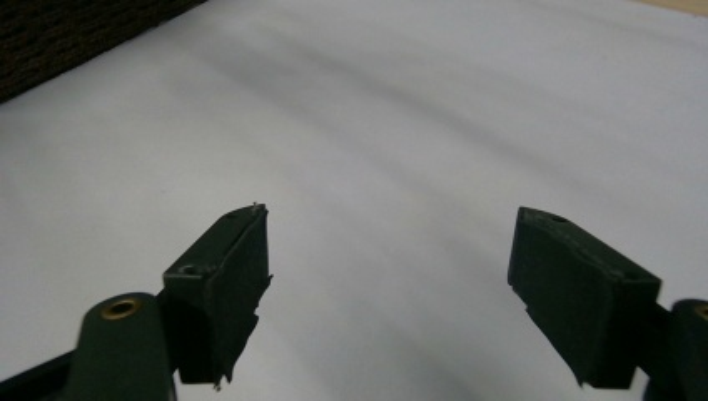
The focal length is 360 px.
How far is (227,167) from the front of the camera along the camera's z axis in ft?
0.777

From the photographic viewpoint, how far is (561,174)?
208mm

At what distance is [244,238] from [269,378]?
0.106 metres

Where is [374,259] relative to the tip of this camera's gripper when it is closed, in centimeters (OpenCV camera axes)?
(0.2, 2.4, 7.6)

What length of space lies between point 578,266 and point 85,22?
15.84 inches

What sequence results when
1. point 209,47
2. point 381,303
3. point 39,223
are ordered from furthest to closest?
point 209,47
point 39,223
point 381,303

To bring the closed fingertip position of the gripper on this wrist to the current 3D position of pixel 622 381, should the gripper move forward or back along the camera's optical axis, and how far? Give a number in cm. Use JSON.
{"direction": "back", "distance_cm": 4.3}

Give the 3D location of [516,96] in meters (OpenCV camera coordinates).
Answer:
(0.113, -0.072, 0.251)

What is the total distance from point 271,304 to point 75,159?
192 millimetres

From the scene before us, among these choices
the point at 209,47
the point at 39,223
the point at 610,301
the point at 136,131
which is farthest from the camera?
the point at 209,47

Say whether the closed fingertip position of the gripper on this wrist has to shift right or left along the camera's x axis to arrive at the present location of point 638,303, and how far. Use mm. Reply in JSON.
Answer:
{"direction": "right", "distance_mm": 42}

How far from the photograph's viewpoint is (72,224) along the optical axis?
221 millimetres

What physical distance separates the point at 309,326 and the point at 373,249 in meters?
0.050

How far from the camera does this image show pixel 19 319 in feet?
0.616

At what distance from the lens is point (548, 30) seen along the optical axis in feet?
0.960

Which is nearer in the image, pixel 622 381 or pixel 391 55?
pixel 622 381

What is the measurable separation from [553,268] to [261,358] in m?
0.134

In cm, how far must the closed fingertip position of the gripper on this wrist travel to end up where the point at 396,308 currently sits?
7.6

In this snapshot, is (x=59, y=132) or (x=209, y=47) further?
(x=209, y=47)

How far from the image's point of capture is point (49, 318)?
187 mm

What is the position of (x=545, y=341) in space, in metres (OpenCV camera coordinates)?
(0.083, 0.062, 0.157)

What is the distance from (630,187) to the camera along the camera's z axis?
0.650 feet

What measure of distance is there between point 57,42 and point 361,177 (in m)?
0.293

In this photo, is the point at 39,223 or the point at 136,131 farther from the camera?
the point at 136,131

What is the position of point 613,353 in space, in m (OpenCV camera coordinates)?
(0.049, 0.029, 0.068)

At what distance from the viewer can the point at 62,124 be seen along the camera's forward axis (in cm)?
28.0

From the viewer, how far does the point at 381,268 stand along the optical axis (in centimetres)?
18.5
